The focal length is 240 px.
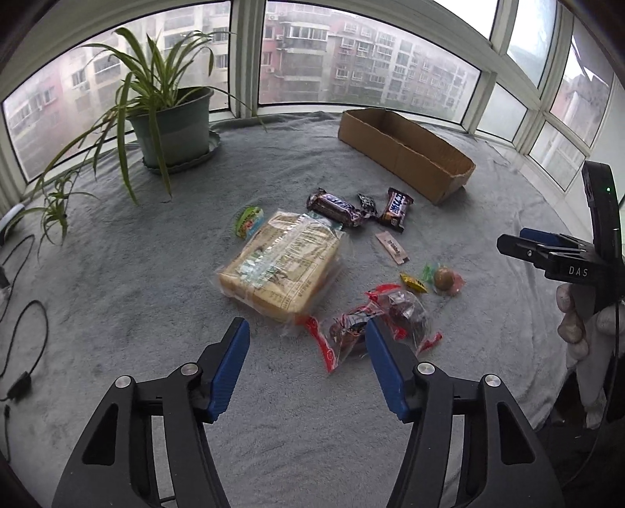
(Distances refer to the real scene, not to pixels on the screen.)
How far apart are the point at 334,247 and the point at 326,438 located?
6.70 inches

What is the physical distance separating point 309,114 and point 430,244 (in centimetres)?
42.5

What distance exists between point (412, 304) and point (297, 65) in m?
0.561

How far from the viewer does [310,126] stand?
47.9 centimetres

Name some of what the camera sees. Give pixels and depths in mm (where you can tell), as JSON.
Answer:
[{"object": "red-trimmed clear packet", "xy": [353, 326]}, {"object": "potted spider plant", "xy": [171, 121], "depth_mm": 256}]

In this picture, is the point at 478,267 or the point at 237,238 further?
the point at 478,267

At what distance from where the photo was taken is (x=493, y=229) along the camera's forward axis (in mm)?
348

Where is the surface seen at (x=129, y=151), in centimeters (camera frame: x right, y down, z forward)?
(-37.6, -22.8, 36.6)

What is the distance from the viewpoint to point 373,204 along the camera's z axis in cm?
31.4

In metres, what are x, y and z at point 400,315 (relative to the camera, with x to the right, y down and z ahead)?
(0.081, 0.048, 0.197)

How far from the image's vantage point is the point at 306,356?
0.194 meters

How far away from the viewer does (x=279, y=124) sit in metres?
0.468

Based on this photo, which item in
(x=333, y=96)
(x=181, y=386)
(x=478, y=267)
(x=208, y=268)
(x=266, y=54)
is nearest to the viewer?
(x=181, y=386)

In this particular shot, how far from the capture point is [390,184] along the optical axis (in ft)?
1.209

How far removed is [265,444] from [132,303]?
0.603 feet

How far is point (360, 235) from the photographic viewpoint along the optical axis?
28.8 cm

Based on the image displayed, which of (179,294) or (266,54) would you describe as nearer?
(179,294)

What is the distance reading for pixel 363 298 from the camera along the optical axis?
235 millimetres
